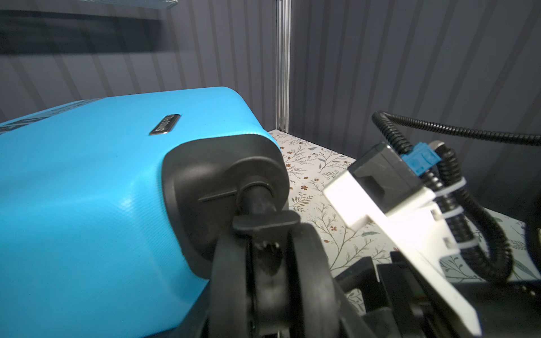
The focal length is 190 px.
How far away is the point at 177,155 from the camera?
97 millimetres

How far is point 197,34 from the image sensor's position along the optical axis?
1.664ft

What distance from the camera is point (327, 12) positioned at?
0.540 meters

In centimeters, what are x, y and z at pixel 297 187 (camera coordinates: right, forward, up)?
(6.3, 44.8, -4.0)

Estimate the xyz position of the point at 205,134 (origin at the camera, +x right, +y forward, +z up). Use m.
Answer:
(-0.039, 0.114, 0.020)

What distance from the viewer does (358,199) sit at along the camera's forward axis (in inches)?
4.11

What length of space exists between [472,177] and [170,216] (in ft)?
1.999

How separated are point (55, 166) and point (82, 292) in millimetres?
64

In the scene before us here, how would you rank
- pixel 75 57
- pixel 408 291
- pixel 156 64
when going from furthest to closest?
pixel 156 64 > pixel 75 57 > pixel 408 291

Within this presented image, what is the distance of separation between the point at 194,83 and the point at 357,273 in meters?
0.580

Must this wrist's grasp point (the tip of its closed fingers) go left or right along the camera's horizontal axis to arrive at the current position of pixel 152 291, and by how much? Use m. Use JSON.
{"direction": "left", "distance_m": 0.063}

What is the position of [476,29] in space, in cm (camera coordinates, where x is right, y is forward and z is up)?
(38.4, 35.4, 24.3)

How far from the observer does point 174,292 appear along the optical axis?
0.107 meters

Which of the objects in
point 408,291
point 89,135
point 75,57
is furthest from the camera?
point 75,57

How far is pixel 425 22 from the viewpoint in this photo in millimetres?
400

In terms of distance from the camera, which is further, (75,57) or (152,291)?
(75,57)

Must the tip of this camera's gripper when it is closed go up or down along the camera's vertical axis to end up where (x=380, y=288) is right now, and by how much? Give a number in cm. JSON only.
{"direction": "down", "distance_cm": 3.1}

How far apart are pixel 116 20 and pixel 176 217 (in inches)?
20.64

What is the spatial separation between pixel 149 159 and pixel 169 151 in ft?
0.034

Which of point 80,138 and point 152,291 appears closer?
point 152,291

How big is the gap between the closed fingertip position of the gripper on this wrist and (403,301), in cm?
7.9

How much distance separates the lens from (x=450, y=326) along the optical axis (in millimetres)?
90

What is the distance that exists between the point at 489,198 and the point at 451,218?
0.496 metres

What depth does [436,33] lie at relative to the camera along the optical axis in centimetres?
39.3

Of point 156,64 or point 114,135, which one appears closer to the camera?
point 114,135

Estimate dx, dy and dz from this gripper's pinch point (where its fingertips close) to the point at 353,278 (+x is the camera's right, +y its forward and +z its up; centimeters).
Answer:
(6.6, 5.4, -2.9)

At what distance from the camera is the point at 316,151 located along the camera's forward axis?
599 mm
